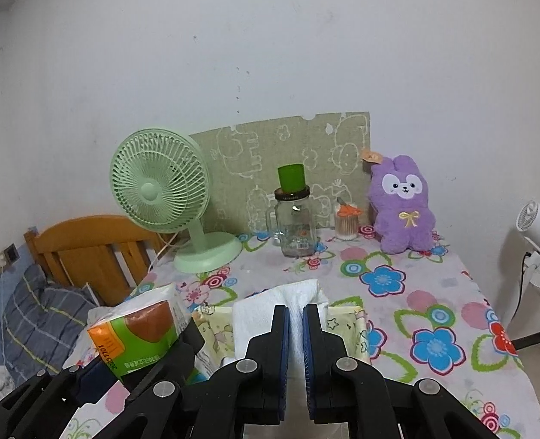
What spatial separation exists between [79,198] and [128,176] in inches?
21.48

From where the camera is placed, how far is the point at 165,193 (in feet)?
1.491

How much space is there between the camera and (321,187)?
636 millimetres

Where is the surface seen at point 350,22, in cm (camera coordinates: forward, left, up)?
(46.4, -16.8, 46.0)

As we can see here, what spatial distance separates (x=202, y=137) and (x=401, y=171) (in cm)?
48.3

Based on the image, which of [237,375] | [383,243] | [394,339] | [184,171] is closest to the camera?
[237,375]

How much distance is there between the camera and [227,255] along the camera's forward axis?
59.8cm

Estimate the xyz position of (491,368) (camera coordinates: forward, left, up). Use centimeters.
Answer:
(20.4, -27.9, -18.2)

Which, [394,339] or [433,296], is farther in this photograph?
[433,296]

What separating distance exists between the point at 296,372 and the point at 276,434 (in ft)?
0.111

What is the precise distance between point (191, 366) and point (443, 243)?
1.873ft

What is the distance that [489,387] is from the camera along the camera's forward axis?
18.3 cm

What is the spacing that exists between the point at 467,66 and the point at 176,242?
3.046ft

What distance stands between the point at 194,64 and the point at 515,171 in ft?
2.968

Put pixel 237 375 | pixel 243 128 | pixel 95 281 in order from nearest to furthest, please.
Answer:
pixel 237 375 < pixel 243 128 < pixel 95 281

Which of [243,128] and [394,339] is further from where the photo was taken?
[243,128]

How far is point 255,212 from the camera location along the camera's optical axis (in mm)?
693

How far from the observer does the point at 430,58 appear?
17.86 inches

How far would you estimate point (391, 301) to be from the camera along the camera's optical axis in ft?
1.233

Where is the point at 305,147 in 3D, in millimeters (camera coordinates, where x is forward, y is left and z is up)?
(606, -81, 170)

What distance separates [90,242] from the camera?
81.6 centimetres

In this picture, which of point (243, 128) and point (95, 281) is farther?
point (95, 281)

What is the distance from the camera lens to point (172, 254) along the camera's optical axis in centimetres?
67.6
